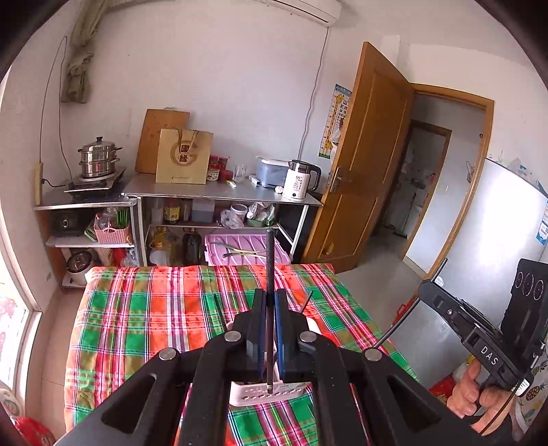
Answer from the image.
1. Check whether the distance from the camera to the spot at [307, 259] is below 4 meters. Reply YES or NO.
YES
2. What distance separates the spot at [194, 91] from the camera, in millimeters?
Looks like 1079 millimeters.
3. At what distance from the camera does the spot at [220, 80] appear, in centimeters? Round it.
Estimated at 110 centimeters.
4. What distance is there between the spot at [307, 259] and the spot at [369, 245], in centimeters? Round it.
I get 160 centimeters.
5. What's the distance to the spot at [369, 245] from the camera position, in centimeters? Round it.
The camera is 279 centimeters from the spot at [369, 245].
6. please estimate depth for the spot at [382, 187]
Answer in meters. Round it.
1.63 meters, roughly.
